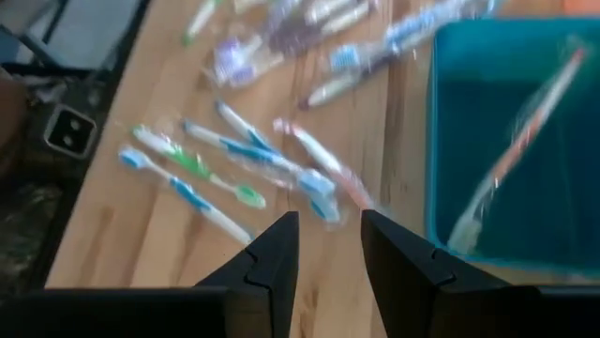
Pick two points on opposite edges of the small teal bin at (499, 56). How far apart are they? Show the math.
True size ~ 18.2 cm
Edges: (512, 20), (512, 265)
Apparent size = 265 - 20 = 245 px
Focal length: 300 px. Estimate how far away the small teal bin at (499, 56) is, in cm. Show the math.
Depth = focal length * true size / apparent size = 300 * 18.2 / 245 = 22.3 cm
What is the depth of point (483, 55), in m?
0.245
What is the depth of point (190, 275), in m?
0.267
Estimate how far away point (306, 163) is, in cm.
28.6
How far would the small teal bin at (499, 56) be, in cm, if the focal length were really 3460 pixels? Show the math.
Depth = focal length * true size / apparent size = 3460 * 18.2 / 245 = 257.0 cm
